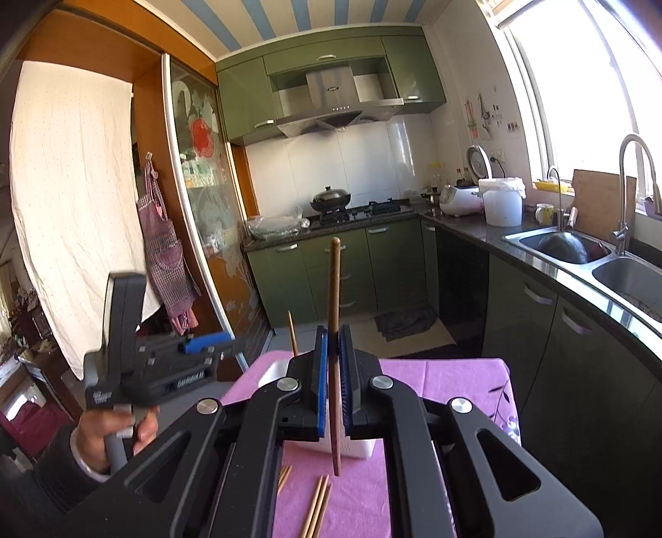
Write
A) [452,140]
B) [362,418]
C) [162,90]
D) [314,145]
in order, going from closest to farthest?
[362,418]
[162,90]
[452,140]
[314,145]

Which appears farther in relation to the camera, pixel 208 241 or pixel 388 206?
pixel 388 206

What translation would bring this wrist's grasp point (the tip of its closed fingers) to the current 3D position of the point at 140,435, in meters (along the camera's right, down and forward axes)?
(-0.176, 0.114, 0.021)

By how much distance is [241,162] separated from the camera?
1951 mm

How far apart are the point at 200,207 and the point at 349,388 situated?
149.6 centimetres

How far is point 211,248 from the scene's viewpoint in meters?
1.38

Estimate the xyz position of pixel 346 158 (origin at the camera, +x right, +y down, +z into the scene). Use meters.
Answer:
(0.157, -1.001, 2.063)

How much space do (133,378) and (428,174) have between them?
239.7 cm

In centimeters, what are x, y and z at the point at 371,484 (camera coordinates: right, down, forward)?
(6.1, 30.0, 26.6)

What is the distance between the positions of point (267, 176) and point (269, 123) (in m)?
0.57

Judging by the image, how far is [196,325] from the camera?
1.38 meters

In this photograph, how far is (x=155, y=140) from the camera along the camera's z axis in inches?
40.15

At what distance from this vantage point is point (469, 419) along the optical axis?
0.191 feet

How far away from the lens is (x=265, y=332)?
1935 mm

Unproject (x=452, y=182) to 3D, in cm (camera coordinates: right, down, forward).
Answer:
(101.9, -74.2, 182.1)

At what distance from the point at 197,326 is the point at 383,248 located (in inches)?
53.00

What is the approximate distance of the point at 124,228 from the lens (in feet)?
3.24

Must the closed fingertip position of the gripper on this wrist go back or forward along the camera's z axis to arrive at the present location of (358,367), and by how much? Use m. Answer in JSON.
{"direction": "back", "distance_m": 0.036}

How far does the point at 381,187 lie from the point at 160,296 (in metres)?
1.91

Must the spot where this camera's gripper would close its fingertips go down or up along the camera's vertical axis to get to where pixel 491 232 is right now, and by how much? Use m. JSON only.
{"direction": "up", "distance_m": 0.213}

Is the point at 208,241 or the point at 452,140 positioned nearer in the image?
the point at 208,241

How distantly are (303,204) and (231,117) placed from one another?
99.0cm

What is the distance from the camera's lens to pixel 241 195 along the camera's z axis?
6.217 ft

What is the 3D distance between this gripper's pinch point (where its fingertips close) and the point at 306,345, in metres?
1.78

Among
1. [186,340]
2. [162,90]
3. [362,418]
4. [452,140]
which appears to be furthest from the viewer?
[452,140]

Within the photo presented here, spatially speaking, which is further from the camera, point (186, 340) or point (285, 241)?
point (285, 241)

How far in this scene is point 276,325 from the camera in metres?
2.03
